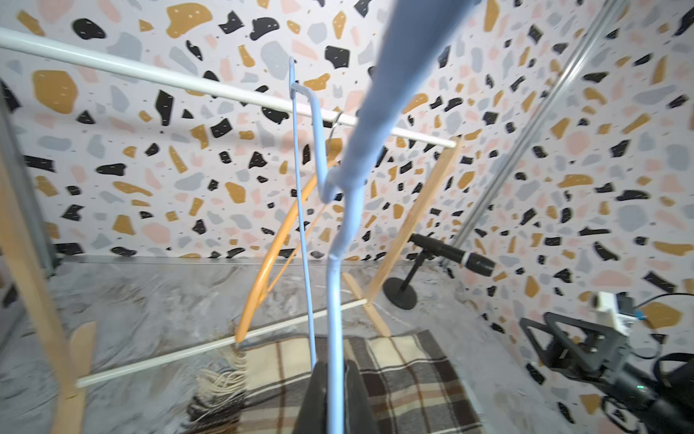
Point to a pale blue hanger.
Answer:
(371, 123)

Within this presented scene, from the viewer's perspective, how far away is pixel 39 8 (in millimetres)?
339

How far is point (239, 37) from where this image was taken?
0.446 m

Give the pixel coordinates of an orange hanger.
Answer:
[269,263]

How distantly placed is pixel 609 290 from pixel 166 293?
41.74 inches

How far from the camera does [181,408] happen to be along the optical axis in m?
0.392

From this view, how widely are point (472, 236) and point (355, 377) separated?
1.030 m

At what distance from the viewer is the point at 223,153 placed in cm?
53.8

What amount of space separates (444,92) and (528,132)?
1.198 ft

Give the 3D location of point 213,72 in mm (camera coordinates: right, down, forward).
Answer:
(-236, -236, 455)

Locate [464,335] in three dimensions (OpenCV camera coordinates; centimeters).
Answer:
(34.2, 32.6, 75.7)

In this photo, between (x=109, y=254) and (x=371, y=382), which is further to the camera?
(x=109, y=254)

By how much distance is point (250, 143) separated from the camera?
0.550 m

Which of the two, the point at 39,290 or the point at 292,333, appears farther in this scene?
the point at 292,333

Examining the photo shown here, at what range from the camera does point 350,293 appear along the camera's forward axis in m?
0.727

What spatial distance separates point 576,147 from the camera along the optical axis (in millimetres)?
754

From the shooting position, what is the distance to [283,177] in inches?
24.59

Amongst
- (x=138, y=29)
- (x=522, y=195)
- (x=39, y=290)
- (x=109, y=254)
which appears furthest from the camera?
(x=522, y=195)

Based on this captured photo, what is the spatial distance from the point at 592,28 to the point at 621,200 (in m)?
0.432
